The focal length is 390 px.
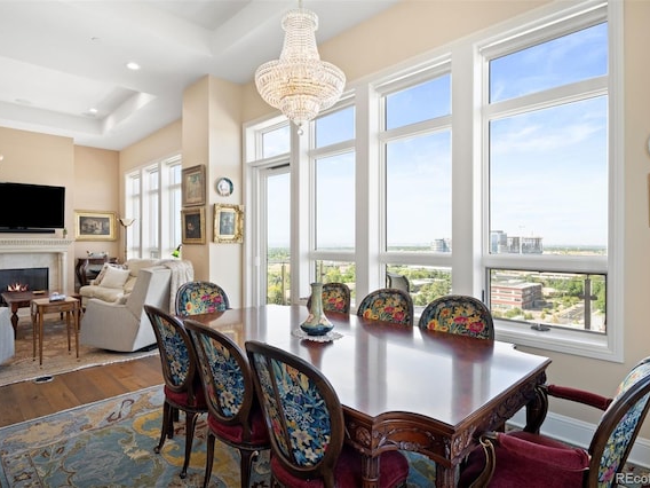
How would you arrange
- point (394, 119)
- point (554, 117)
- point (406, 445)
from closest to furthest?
point (406, 445)
point (554, 117)
point (394, 119)

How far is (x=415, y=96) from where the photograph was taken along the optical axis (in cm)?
358

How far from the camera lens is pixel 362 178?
3.84m

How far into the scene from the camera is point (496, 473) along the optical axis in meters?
1.42

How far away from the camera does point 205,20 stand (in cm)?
421

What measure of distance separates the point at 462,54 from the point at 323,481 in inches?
122

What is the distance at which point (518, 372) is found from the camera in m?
1.65

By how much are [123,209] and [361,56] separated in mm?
7124

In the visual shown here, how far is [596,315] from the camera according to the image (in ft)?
8.49

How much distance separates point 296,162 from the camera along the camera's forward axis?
453 cm

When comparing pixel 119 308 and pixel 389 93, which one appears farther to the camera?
pixel 119 308

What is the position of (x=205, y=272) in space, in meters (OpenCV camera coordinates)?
(-1.54, 0.36, 5.03)

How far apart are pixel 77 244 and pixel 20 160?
2022 mm

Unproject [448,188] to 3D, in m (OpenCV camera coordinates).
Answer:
(1.06, -0.48, 3.37)

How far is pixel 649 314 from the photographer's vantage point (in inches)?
89.7

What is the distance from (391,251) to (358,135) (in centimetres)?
119

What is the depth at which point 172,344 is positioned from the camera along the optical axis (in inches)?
84.6

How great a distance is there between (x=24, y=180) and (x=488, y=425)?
28.0 feet

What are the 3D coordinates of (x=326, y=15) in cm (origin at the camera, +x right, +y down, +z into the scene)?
(2, -215, 369)

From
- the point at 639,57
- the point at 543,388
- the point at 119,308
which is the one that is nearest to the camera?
the point at 543,388

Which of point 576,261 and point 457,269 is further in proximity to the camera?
point 457,269

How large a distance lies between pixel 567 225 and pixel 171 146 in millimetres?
6384

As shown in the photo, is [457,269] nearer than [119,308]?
Yes
